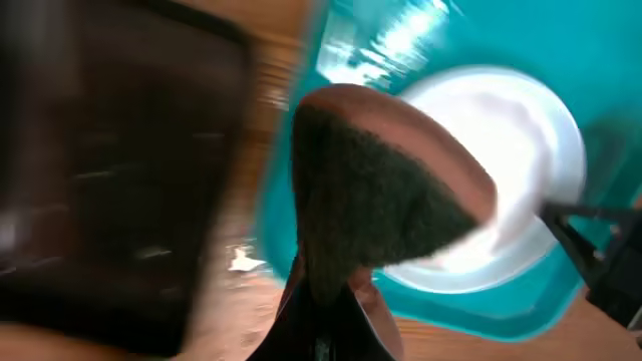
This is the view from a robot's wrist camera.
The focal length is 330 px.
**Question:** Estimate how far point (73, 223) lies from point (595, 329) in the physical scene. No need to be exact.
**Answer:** 51 centimeters.

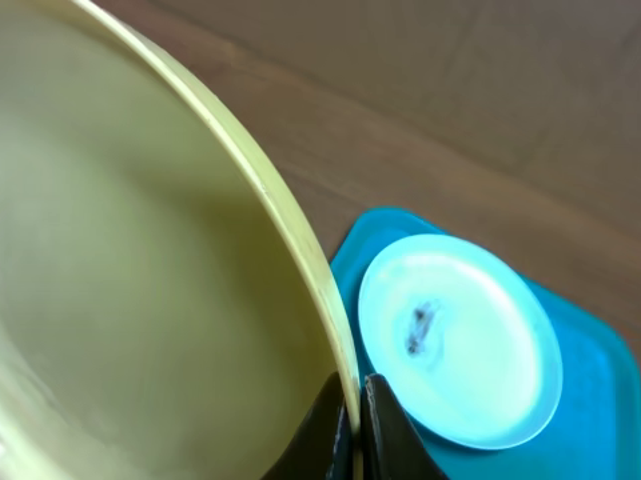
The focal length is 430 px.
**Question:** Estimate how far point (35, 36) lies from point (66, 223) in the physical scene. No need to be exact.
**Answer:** 5 centimeters.

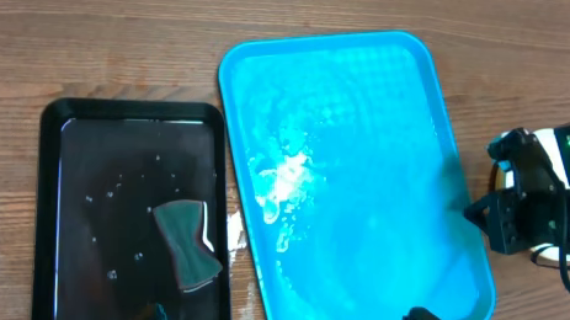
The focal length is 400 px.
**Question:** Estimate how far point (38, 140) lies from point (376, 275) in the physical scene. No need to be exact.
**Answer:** 42 centimeters.

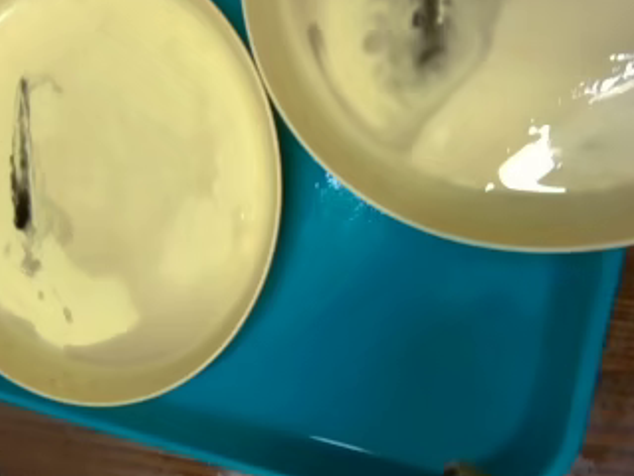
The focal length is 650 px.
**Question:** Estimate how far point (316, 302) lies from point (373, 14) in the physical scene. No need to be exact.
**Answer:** 10 centimeters.

